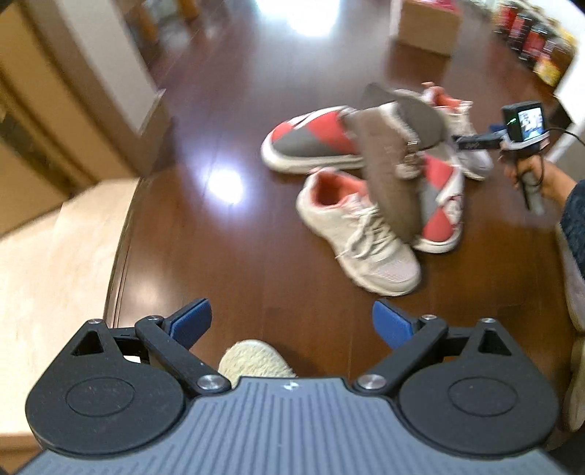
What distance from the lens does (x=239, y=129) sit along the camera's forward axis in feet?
1.879

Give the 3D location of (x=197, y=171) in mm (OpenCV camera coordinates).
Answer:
(-204, -144, 535)

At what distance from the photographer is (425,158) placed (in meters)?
0.397

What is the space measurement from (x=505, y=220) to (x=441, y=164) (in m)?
0.232

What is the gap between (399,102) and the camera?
0.455 metres

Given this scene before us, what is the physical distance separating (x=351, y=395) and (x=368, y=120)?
0.415 meters

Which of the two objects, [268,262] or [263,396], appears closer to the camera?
[263,396]

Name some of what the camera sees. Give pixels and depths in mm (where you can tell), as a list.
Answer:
- white laced sneaker (361, 240): 391 mm
- brown shoe (387, 182): 362 mm
- pale step (55, 255)

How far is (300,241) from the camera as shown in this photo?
1.530 feet

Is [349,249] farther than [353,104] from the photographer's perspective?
No

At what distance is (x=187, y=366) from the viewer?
0.066m

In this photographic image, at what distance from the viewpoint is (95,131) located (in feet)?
1.307

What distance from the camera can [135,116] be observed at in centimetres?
47.7

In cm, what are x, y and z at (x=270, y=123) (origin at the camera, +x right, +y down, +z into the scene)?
(-5.5, -26.2, 57.4)

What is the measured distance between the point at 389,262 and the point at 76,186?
747 mm

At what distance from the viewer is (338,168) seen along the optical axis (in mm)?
498

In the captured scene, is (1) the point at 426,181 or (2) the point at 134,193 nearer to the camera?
(1) the point at 426,181

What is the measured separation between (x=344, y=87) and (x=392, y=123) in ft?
1.094
